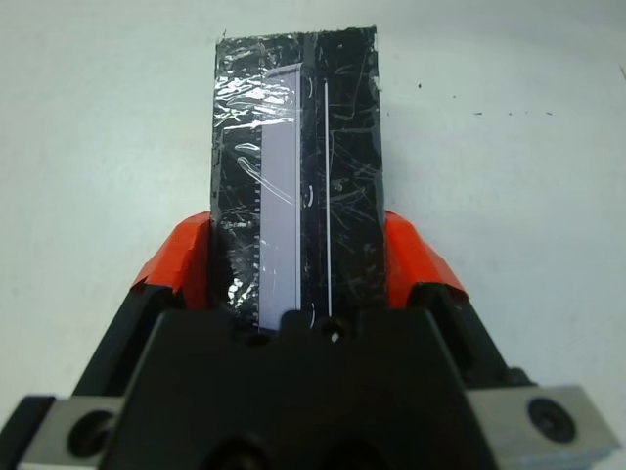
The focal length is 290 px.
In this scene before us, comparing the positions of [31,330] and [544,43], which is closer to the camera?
[31,330]

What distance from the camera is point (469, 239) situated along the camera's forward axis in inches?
4.81

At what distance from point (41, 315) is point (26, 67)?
135 millimetres

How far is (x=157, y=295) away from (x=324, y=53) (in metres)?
0.102

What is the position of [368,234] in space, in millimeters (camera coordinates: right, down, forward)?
(25, -4, 98)

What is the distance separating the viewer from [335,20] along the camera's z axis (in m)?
0.162

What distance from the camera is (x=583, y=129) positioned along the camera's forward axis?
0.138m

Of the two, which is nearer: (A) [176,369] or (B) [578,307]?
(A) [176,369]

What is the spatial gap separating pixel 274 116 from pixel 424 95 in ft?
0.271

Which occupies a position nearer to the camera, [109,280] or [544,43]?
[109,280]

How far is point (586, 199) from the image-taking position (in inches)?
5.02

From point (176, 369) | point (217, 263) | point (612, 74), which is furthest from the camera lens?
point (612, 74)

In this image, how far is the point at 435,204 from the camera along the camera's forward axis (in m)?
0.127

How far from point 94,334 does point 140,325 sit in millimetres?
57

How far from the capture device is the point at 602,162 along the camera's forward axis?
133 millimetres

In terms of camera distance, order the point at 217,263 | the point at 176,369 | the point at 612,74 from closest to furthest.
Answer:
the point at 176,369 < the point at 217,263 < the point at 612,74

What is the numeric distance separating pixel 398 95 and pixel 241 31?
92 mm

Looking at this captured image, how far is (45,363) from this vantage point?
0.108 metres

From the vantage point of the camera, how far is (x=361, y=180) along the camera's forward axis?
101mm

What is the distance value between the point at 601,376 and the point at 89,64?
0.883 ft

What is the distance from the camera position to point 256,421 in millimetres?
44

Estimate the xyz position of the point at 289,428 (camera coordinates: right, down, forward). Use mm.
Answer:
(-1, 26, 43)

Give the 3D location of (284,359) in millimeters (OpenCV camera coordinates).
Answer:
(-2, 20, 52)
